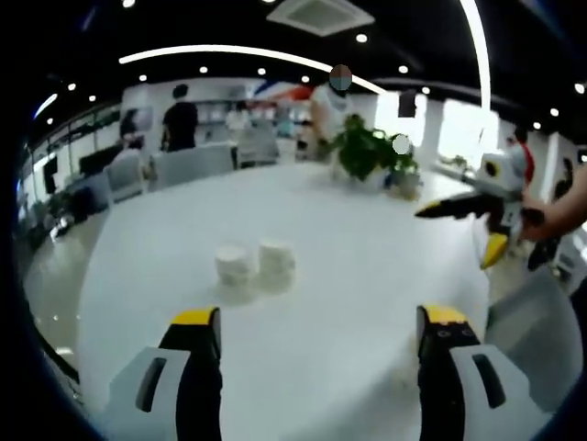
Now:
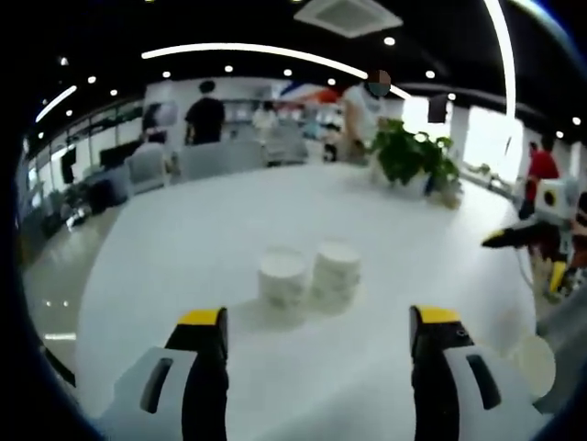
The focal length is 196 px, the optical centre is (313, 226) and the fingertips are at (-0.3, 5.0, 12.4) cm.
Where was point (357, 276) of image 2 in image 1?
[291, 261]
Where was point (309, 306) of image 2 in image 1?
[258, 289]
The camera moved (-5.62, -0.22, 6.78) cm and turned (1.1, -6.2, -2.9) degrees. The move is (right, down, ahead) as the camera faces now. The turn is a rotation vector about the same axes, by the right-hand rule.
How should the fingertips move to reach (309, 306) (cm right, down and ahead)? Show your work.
Same point in image 1: (258, 289)
Lens distortion: too large to triangulate
Estimated depth: about 25.9 cm
Right of the camera: about -0.6 cm
Down from the camera: about 11.3 cm
From the fingertips = (right, down, depth) - fingertips = (-0.6, 11.3, 25.9) - (-0.3, 5.0, 12.4) = (-0.3, 6.3, 13.5) cm
Would closing now pinch that exact spot? no
